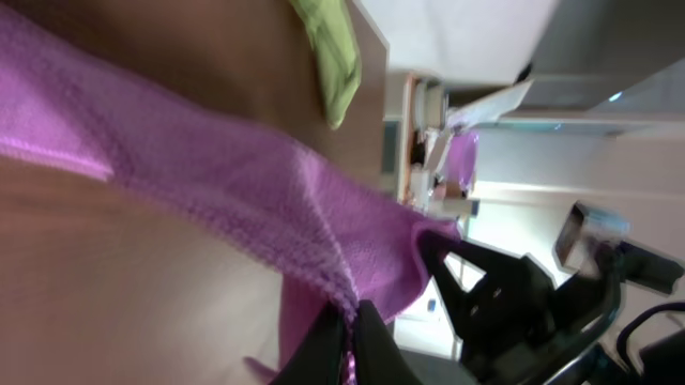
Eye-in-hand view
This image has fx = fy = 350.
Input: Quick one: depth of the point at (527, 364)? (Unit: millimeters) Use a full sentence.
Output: The camera sees the point at (527, 364) at a depth of 211 millimeters.
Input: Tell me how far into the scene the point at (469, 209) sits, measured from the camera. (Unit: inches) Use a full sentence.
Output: Relative to the camera, the point at (469, 209) sits at a depth of 69.5 inches.
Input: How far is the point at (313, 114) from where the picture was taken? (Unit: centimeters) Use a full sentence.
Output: The estimated depth of the point at (313, 114) from the camera is 51.8 centimeters.
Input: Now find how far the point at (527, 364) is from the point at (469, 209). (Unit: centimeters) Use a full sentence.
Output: The estimated distance from the point at (527, 364) to the point at (469, 209) is 163.9 centimeters.
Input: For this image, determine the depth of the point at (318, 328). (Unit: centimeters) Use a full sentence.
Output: The depth of the point at (318, 328) is 7.4 centimeters.
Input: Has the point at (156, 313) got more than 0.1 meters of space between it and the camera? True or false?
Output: True.
